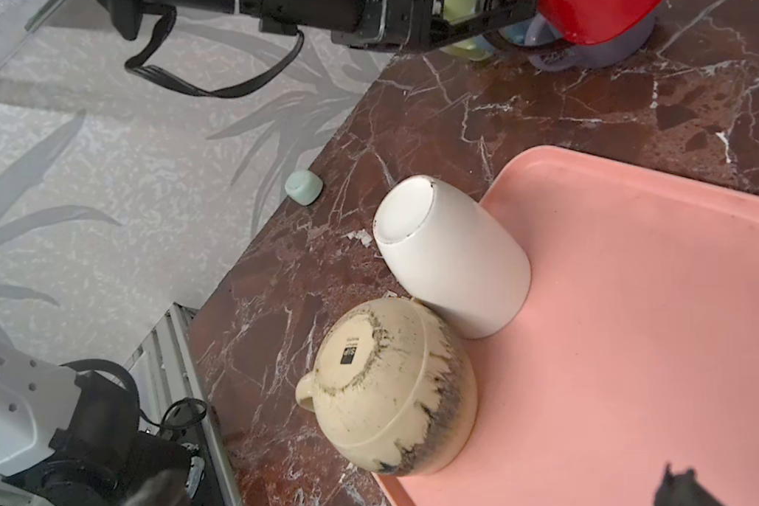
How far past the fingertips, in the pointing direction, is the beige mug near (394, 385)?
about 15.1 centimeters

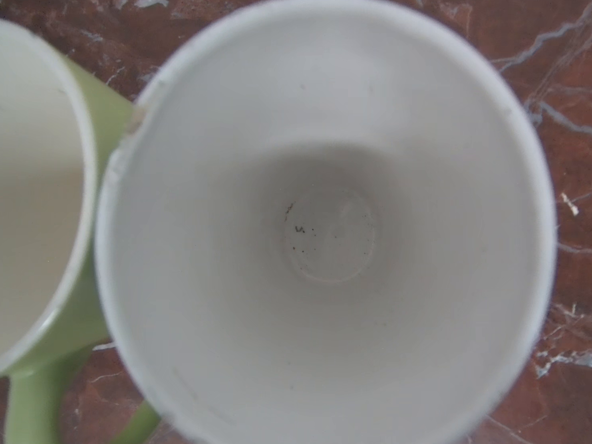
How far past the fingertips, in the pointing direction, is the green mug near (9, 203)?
about 3.1 centimeters

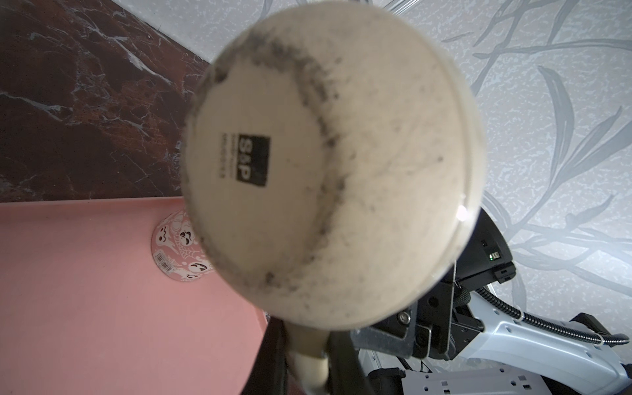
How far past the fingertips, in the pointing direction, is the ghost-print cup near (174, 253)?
about 13.1 centimeters

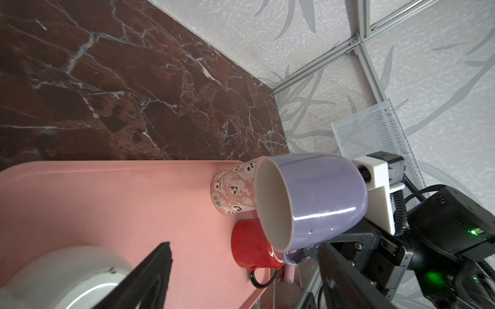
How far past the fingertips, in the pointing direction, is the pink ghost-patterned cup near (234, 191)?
about 18.3 centimeters

